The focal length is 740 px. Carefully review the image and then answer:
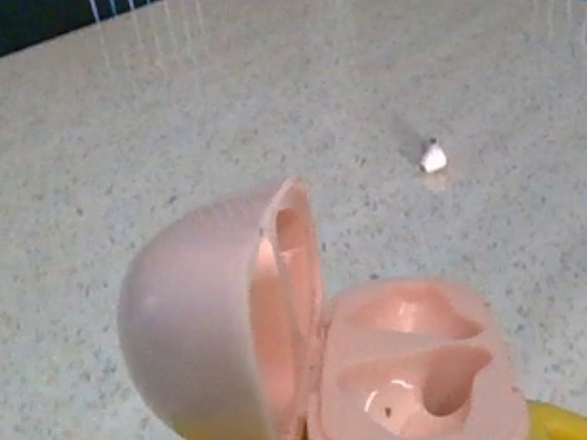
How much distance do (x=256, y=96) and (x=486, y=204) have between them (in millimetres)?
198

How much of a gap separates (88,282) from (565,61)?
33.8 cm

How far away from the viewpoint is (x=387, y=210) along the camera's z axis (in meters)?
0.36

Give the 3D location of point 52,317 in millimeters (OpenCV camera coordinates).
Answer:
(-99, 40, 334)

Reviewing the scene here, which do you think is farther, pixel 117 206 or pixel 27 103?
pixel 27 103

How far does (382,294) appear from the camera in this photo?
3.55 inches

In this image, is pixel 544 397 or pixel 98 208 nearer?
pixel 544 397

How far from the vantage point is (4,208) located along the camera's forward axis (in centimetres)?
41.6

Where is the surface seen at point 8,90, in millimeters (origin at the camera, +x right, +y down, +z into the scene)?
(-198, -92, 554)

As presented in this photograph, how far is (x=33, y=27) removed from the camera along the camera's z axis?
0.63 meters

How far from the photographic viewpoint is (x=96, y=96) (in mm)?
527

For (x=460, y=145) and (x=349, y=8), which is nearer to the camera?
(x=460, y=145)

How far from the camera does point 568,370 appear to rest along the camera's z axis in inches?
10.36

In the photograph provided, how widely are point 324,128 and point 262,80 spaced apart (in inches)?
3.61

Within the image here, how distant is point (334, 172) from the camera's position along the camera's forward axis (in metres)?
0.40

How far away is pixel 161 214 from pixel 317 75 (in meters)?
0.18

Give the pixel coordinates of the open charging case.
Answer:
(414, 421)

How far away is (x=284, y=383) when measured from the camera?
0.07 m
